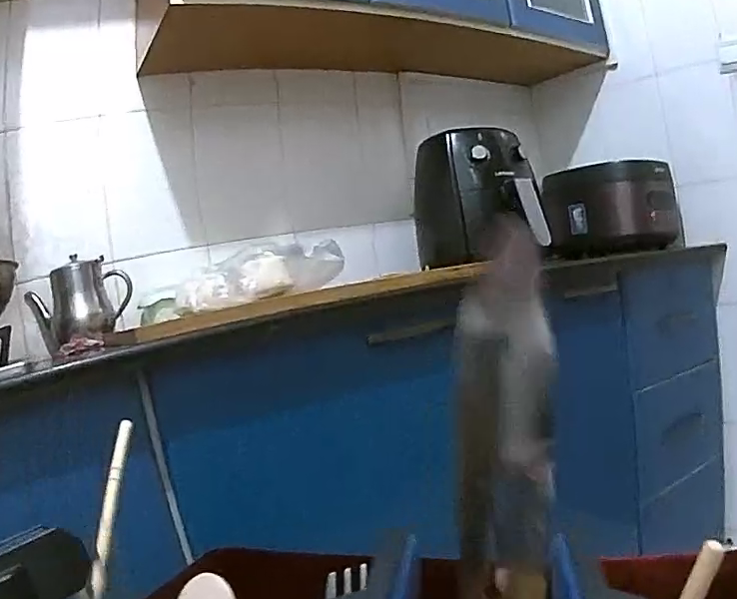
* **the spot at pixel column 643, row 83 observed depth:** 1.37 meters
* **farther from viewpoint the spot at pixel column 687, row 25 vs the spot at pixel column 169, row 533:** the spot at pixel column 687, row 25
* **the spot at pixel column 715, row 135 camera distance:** 1.23 meters
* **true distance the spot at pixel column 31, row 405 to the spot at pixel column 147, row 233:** 0.61 meters
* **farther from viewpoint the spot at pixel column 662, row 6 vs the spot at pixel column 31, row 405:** the spot at pixel column 662, row 6
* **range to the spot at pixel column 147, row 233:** 1.15 meters
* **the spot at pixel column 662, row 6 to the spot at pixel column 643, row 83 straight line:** 0.21 meters
